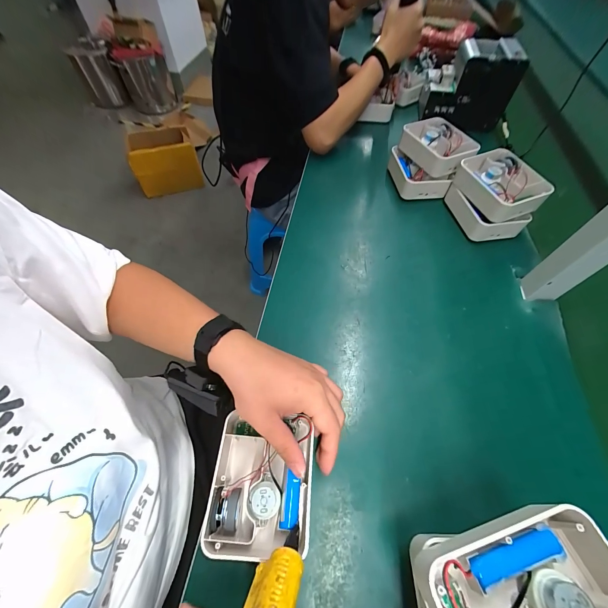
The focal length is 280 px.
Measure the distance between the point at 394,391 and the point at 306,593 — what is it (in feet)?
0.74

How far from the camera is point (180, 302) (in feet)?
1.16

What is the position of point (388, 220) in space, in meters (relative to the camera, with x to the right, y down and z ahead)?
(0.172, -0.169, 0.561)

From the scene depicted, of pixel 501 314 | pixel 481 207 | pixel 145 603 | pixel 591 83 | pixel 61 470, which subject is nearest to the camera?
pixel 61 470

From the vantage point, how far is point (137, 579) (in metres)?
0.30

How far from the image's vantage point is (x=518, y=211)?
46.0cm

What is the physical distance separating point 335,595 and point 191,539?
20.6 cm

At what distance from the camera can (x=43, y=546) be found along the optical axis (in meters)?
0.24

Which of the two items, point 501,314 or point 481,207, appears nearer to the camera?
point 501,314

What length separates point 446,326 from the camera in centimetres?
41.8

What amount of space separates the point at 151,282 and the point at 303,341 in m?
0.22

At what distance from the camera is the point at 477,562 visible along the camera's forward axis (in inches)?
7.68

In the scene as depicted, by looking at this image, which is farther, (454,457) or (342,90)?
(342,90)

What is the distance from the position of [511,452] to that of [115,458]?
1.465 ft

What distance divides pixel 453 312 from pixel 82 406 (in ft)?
1.60

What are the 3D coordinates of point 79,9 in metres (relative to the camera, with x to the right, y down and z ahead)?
(-1.278, -1.677, 1.577)

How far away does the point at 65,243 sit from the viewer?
0.961 feet

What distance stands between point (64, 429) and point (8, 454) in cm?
4.0

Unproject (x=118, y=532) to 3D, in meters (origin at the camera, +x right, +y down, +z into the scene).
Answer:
(-0.199, 0.245, 0.298)

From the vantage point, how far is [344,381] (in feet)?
1.22

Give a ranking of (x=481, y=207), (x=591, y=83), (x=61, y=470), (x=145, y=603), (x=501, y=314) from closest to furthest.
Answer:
(x=61, y=470) < (x=145, y=603) < (x=501, y=314) < (x=481, y=207) < (x=591, y=83)

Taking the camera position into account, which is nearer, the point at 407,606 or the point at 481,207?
the point at 407,606

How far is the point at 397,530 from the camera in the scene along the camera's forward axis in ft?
0.95
